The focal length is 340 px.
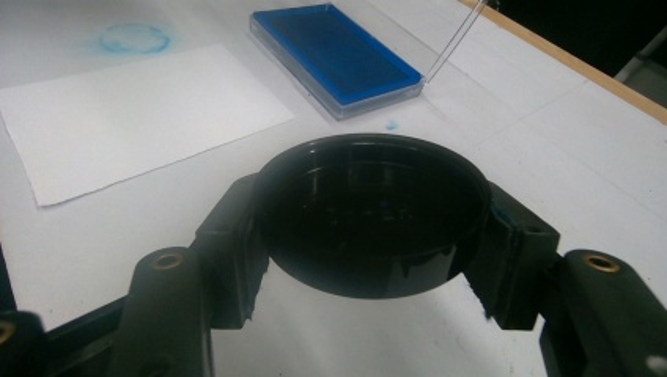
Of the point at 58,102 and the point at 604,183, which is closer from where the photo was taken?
the point at 58,102

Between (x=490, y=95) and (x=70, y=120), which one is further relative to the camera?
(x=490, y=95)

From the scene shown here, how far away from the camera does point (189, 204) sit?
7.04 inches

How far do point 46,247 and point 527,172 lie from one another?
290 millimetres

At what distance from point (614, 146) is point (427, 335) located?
261 mm

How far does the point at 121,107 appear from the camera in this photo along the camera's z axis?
0.702 feet

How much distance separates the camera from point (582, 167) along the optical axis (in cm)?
26.5

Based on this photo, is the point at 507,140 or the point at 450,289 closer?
the point at 450,289

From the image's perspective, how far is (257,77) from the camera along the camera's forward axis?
0.851ft

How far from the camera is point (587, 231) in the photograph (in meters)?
0.221

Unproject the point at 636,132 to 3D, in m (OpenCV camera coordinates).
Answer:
(0.280, -0.051, 0.314)

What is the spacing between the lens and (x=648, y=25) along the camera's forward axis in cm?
125.0

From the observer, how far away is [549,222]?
0.721 ft

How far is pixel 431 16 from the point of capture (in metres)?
0.398

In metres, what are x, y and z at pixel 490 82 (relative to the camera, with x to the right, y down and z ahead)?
(0.149, -0.100, 0.322)

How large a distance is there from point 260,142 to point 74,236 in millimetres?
108

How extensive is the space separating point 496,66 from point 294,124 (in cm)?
23.8
